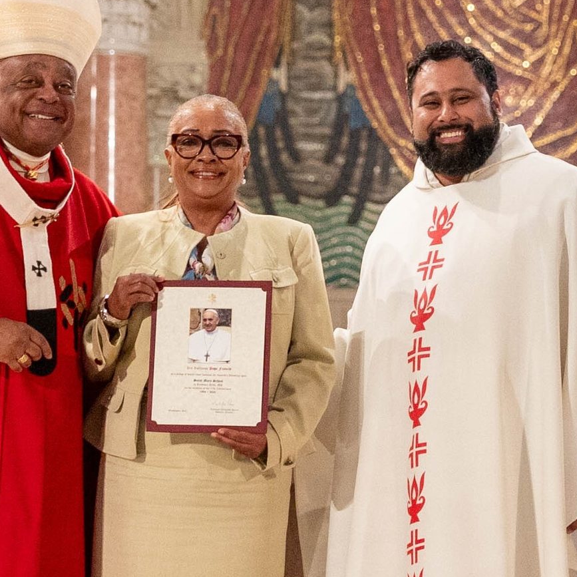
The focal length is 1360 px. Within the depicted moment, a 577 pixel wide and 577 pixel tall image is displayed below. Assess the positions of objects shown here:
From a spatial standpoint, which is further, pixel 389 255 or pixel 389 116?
pixel 389 116

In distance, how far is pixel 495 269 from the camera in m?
3.19

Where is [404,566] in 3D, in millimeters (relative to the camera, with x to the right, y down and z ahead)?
(271, 646, 3180)

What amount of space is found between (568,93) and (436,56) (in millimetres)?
9990

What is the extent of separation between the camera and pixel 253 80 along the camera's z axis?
42.1ft

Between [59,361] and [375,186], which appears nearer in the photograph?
[59,361]

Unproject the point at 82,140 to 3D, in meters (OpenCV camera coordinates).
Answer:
(-1.30, -0.94, 8.63)

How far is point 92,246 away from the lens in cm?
341

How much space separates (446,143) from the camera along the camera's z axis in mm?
3265

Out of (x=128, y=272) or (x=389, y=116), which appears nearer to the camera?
(x=128, y=272)

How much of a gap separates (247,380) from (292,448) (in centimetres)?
19

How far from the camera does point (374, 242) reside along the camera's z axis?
3442 mm

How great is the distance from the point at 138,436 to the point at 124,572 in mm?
307

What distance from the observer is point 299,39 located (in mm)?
13071

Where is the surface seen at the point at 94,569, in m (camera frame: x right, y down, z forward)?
(-0.46, 0.66, 3.22)

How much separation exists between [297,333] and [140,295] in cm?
40

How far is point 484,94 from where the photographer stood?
3259mm

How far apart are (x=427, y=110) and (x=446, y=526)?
3.22 ft

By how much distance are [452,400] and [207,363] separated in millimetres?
592

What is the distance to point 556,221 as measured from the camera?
3196mm

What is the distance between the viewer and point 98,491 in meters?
3.23
